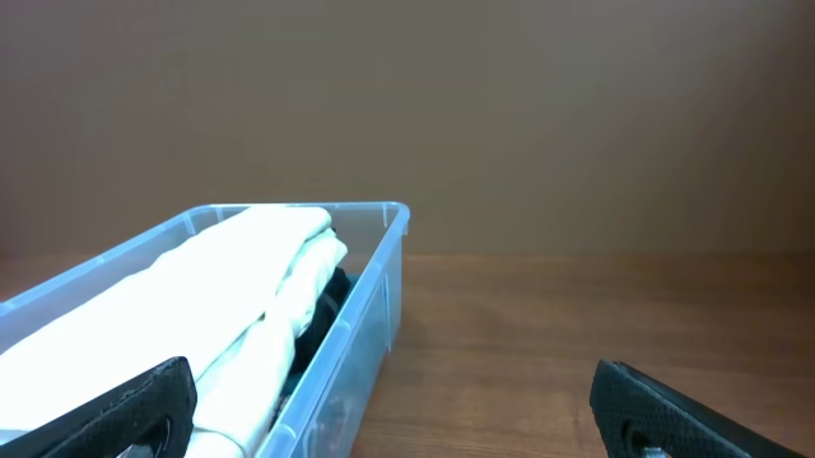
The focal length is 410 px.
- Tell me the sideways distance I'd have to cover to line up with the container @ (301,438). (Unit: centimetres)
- 4.6 centimetres left to line up with the container @ (301,438).
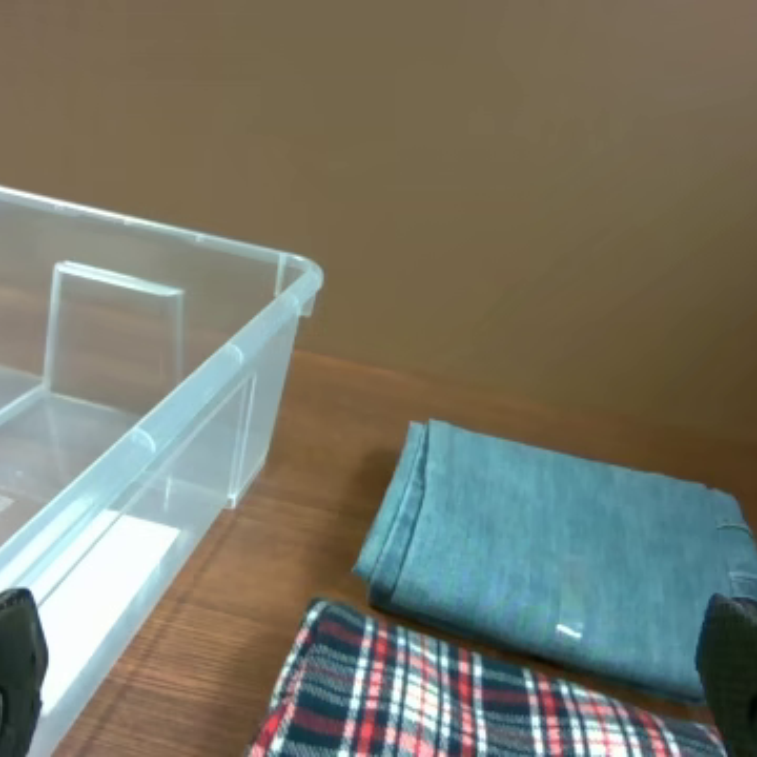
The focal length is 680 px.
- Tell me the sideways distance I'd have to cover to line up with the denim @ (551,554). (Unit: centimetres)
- 8.8 centimetres right to line up with the denim @ (551,554).
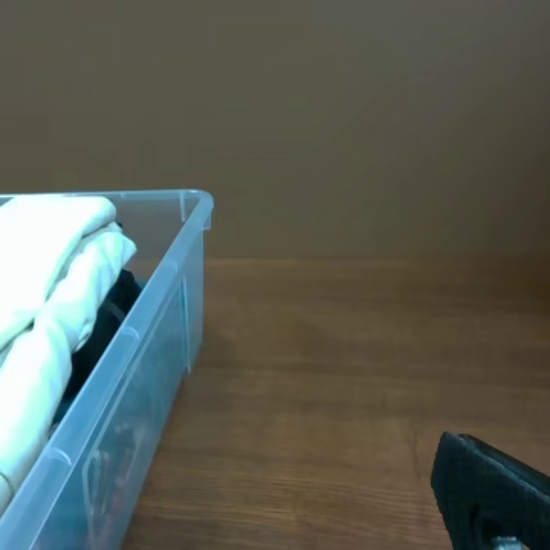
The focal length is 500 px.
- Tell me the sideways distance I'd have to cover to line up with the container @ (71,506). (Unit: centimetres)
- 5.0 centimetres left to line up with the container @ (71,506).
